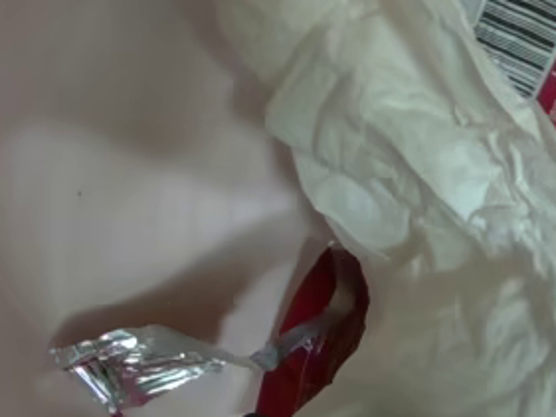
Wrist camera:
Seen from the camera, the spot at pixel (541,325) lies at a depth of 0.083 meters.
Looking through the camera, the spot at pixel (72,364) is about 0.139 meters away.
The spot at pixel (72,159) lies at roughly 0.126 meters from the camera.
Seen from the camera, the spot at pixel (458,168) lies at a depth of 0.088 meters.
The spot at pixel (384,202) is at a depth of 0.094 meters.
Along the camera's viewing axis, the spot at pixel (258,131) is 0.125 meters out.
